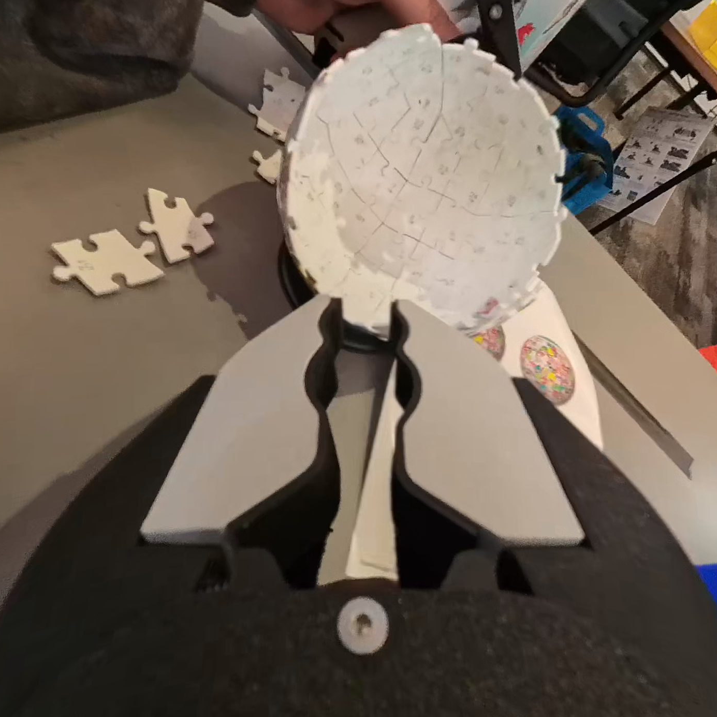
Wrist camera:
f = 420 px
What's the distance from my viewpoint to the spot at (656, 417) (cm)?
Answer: I'd estimate 34.4cm.
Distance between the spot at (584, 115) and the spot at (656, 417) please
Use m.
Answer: I get 2.029m.
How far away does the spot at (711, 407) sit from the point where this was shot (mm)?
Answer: About 399mm from the camera.
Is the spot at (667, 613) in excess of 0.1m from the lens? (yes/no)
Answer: no
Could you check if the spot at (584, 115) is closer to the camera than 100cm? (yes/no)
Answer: no
